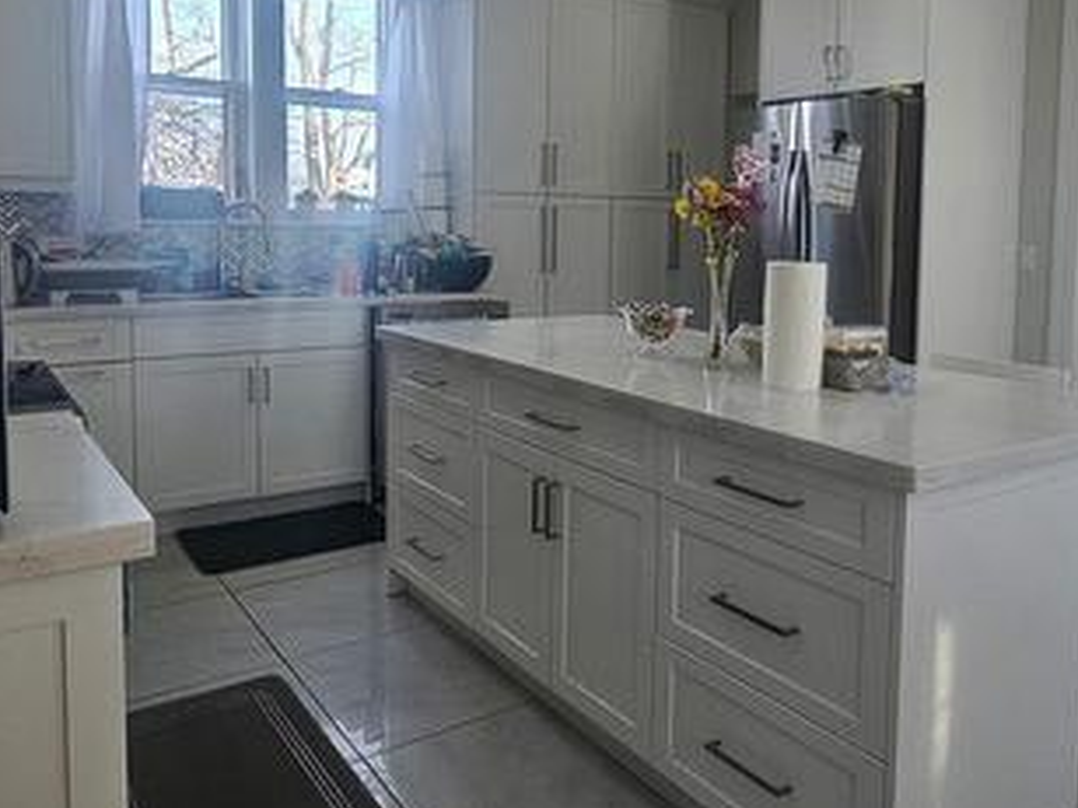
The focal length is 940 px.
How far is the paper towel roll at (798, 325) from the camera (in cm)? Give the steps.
Endpoints: (797, 260), (792, 391)
Physical span ~ 26.9 cm
Span in pixels = sqrt((797 - 792)**2 + (391 - 260)**2) = 131 px
Depth = focal length * physical span / span in pixels = 940 * 26.9 / 131 = 193.0 cm
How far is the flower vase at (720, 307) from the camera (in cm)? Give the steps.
Endpoints: (720, 251), (720, 363)
Physical span ~ 26.7 cm
Span in pixels = 363 - 251 = 112 px
Depth = focal length * physical span / span in pixels = 940 * 26.7 / 112 = 224.1 cm
